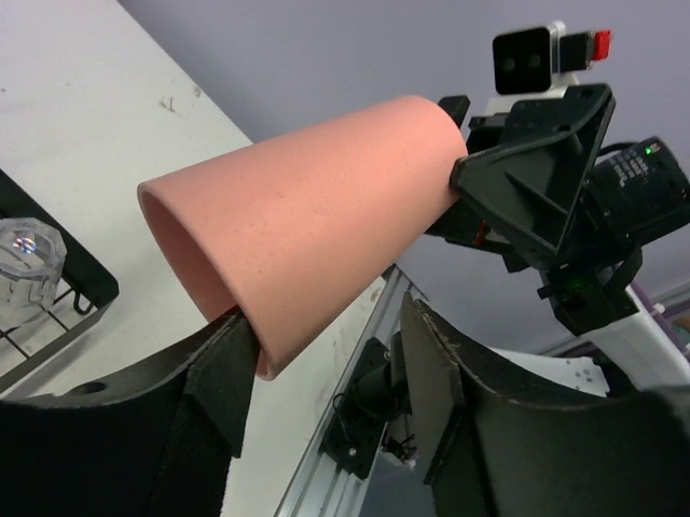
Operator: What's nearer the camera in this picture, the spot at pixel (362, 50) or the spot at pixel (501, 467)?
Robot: the spot at pixel (501, 467)
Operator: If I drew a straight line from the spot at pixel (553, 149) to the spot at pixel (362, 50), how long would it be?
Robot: 19.5 inches
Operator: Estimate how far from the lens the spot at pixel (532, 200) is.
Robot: 8.7 inches
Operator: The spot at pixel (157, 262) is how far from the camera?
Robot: 18.5 inches
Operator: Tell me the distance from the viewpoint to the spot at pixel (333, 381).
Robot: 21.8 inches
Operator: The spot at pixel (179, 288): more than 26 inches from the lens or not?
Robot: no
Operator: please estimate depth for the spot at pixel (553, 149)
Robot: 8.9 inches
